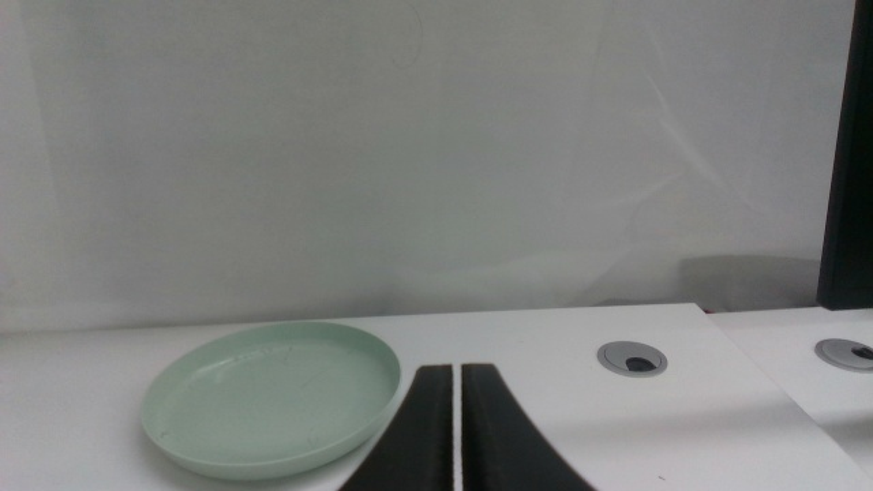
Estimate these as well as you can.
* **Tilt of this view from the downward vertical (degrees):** 71
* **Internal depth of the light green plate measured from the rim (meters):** 0.018
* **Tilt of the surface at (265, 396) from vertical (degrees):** 88
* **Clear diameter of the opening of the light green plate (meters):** 0.184
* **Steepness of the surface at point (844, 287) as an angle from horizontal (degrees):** 83
